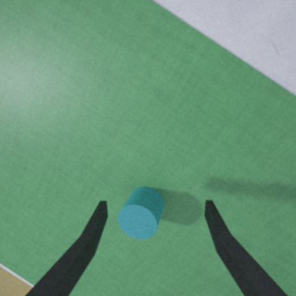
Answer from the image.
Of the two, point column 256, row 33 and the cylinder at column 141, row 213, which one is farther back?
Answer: the cylinder at column 141, row 213
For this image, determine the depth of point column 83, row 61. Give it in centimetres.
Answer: ~15.7cm
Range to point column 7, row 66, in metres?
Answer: ~0.176m
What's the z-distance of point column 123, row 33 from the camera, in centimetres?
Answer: ~14.2cm
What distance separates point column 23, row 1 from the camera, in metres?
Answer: ~0.154m
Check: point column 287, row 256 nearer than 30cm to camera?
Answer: yes
